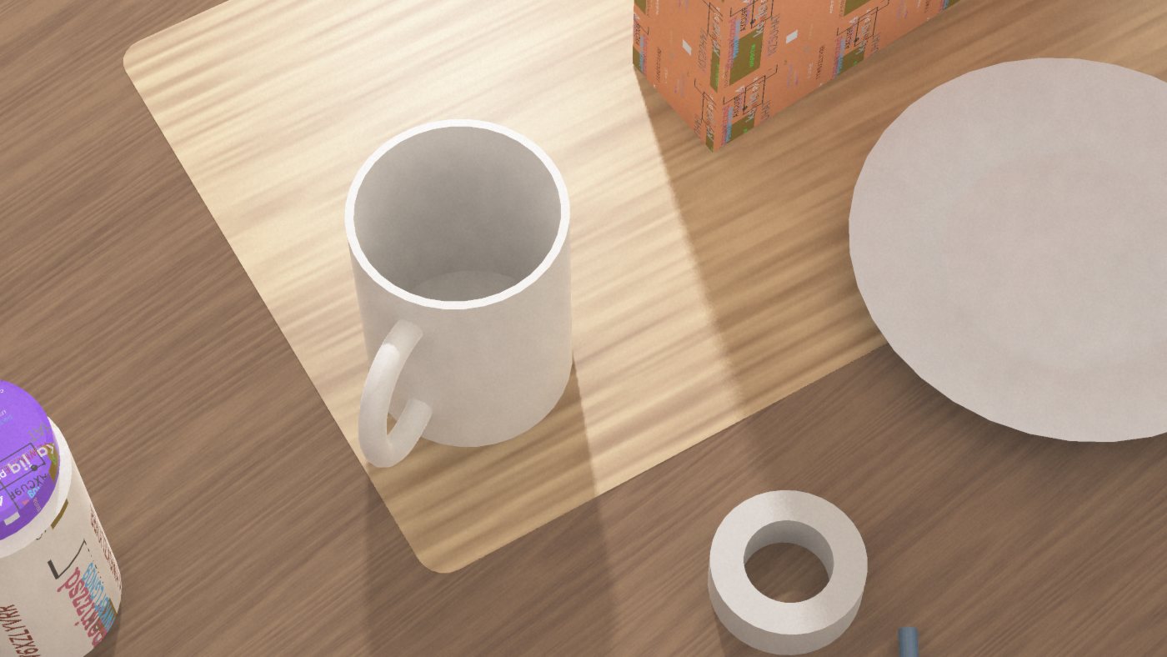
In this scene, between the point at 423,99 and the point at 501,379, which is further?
the point at 423,99

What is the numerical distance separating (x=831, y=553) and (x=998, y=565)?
0.064 m

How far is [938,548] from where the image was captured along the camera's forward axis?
88.1 centimetres

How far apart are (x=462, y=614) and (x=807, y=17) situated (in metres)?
0.264

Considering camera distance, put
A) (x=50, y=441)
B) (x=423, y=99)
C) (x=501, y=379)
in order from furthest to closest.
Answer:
(x=423, y=99) → (x=501, y=379) → (x=50, y=441)

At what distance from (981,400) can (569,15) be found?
0.243 meters

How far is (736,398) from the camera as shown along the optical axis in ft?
2.991

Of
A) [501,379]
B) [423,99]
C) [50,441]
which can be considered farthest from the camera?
[423,99]

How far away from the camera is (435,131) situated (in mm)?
851

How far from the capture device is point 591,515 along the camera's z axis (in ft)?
2.914

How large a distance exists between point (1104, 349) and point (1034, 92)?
11.4cm

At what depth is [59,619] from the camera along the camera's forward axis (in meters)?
0.824

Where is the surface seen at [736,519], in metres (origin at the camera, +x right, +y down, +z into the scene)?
(0.055, 0.068, 0.866)

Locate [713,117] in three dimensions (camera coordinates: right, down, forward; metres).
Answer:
(0.051, -0.082, 0.946)

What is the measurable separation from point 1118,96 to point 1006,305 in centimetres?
10.4

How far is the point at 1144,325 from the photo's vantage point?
92.2cm

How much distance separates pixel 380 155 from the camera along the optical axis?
0.844 metres

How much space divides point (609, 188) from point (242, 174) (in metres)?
0.146

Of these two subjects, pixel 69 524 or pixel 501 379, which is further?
pixel 501 379

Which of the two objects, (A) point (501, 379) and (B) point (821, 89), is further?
(B) point (821, 89)

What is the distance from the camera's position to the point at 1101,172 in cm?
95.6

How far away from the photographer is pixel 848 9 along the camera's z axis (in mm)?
946

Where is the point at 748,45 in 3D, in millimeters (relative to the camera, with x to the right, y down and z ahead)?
(63, -107, 917)
